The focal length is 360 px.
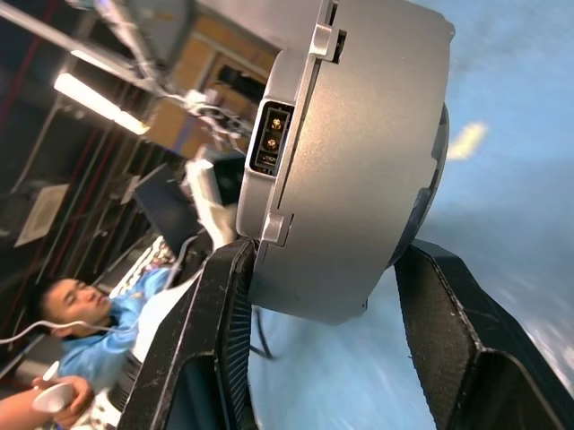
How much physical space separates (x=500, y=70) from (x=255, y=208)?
22.6cm

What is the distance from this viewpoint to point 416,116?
0.075 m

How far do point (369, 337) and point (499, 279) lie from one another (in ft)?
0.314

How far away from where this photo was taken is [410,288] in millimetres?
90

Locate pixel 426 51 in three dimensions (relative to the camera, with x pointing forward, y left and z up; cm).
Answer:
(7.8, -3.3, 3.7)

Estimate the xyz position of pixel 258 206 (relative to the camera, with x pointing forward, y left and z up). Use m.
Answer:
(0.090, 0.006, 0.003)

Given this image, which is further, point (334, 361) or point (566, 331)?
point (334, 361)

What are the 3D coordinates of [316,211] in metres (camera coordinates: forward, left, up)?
(0.077, -0.008, 0.001)

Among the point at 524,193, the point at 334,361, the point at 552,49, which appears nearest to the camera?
the point at 524,193

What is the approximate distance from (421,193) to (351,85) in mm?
28

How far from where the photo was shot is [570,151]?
0.156m

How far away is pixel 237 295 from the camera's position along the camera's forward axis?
0.241 ft

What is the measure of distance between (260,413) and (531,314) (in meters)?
0.265

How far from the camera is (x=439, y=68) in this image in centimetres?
7.7

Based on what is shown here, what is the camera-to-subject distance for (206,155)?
27.5 centimetres

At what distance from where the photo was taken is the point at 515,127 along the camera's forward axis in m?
0.195

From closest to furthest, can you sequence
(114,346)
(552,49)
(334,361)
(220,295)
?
(220,295) < (552,49) < (334,361) < (114,346)

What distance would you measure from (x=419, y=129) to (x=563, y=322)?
108 mm

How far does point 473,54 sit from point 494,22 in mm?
24

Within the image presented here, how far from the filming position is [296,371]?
30.1 cm

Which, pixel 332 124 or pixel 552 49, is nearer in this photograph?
pixel 332 124

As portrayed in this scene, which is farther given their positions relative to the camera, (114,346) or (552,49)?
(114,346)

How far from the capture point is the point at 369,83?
7.6cm
